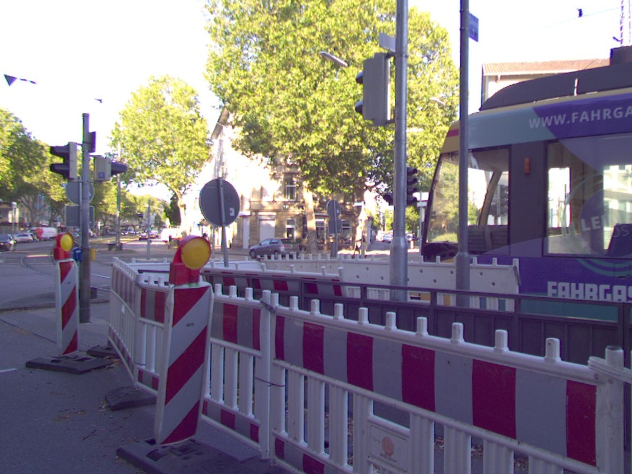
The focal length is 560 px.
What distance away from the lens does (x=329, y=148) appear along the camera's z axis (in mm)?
34561

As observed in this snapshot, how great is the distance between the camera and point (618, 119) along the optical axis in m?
5.43

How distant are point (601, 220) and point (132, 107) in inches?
2715

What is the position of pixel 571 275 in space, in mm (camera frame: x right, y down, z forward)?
(2708, 401, 5717)

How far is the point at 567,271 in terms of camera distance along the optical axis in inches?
226

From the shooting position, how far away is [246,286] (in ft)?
19.0

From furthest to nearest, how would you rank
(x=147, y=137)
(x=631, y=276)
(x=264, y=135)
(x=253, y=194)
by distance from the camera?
(x=147, y=137), (x=253, y=194), (x=264, y=135), (x=631, y=276)

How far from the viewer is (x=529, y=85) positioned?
6320 mm

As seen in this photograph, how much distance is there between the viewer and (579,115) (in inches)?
225

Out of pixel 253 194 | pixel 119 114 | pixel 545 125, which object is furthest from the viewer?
pixel 119 114

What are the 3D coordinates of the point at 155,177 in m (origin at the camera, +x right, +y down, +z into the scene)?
(-16.58, -6.07, 59.93)

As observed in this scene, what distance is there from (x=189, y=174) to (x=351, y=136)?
28018mm

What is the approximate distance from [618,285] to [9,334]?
819 cm

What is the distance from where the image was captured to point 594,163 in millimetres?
5543

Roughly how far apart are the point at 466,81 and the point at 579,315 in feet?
9.29

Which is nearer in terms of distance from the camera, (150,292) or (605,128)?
(150,292)

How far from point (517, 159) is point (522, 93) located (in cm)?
79

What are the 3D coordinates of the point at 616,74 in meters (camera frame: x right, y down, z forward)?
(3.18, -1.67, 5.63)

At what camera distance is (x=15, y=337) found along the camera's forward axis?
8.42 meters

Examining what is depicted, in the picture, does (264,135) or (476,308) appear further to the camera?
(264,135)

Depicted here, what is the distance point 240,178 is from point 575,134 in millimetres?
50925

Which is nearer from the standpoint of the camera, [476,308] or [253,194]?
[476,308]

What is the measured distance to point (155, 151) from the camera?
216 ft
